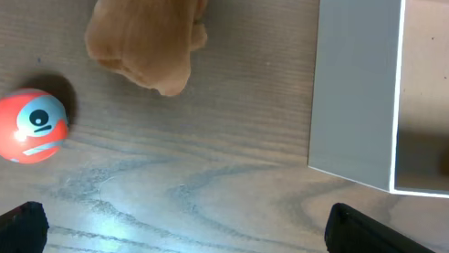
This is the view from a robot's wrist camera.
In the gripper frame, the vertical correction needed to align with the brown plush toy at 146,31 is 3 cm up.
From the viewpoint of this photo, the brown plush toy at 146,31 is 20 cm away.
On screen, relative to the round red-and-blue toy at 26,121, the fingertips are lower.
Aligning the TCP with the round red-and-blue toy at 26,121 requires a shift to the left.
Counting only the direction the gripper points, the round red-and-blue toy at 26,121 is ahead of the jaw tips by 12 cm.
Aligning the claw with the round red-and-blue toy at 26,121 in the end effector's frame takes 11 cm left and 3 cm down.
